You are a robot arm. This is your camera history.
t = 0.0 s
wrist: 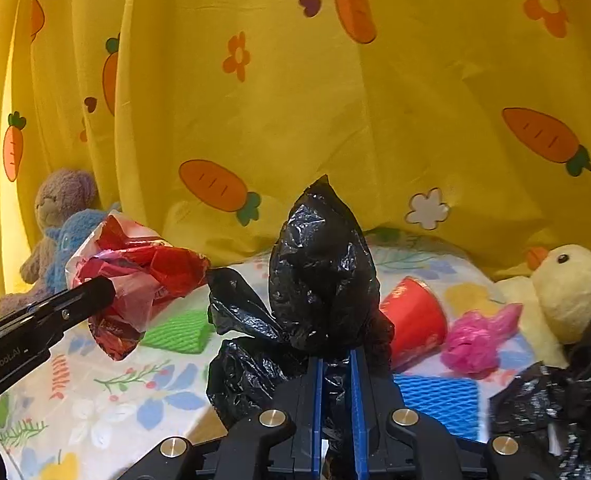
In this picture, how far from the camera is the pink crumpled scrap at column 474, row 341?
0.243 meters

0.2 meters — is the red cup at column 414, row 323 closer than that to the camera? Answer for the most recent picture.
no

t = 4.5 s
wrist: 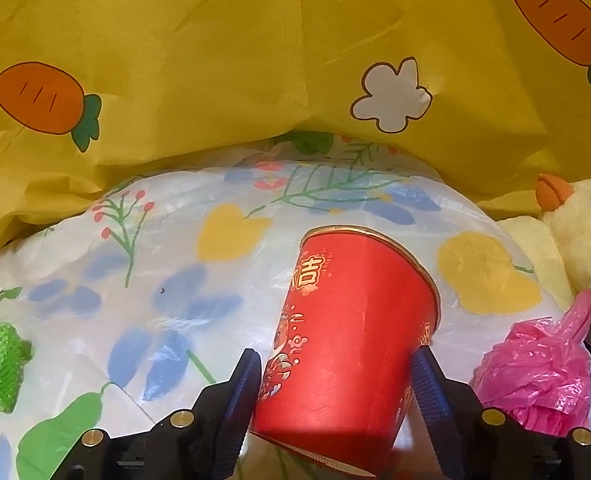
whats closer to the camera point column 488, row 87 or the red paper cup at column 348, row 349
the red paper cup at column 348, row 349

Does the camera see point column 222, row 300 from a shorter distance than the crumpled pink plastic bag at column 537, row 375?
no

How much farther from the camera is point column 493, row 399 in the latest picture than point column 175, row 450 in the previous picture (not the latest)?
0.041 meters

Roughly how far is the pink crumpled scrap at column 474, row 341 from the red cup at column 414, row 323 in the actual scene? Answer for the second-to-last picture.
0.060 meters

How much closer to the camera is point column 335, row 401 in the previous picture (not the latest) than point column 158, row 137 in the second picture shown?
0.159 meters

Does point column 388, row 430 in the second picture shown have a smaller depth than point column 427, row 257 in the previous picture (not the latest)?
yes

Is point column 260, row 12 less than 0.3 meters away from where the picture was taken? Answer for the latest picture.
yes

